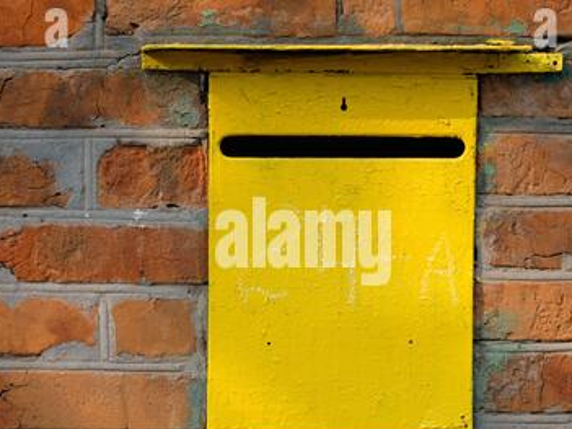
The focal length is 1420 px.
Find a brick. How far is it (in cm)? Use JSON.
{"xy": [85, 98], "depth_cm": 148.9}
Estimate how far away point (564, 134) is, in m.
1.49
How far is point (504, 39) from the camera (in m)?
1.48
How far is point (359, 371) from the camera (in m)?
1.49
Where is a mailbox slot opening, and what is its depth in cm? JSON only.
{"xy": [341, 145], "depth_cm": 149.6}
